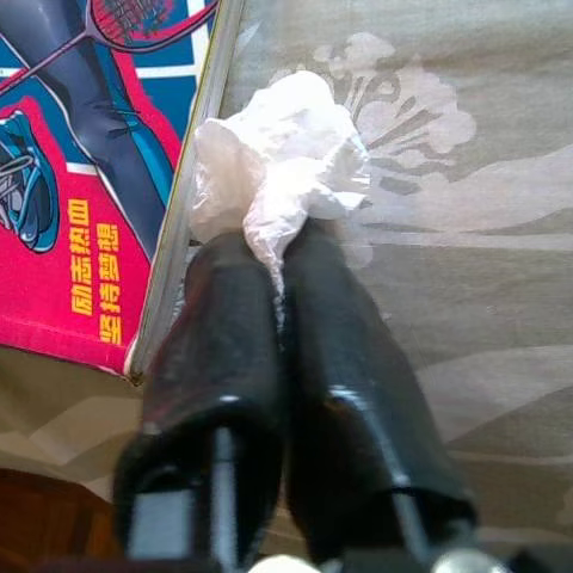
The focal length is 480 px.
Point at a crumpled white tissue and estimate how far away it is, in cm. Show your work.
Position in the image: (282, 167)
Endpoints: (214, 237), (338, 104)
Apparent size = sqrt((338 - 214)**2 + (237 - 104)**2) = 182 px
True size ~ 4.1 cm
Distance from the camera = focal length * true size / apparent size = 480 * 4.1 / 182 = 10.8 cm
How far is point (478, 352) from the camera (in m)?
0.09
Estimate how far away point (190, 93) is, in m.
0.11
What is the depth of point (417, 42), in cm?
10.7
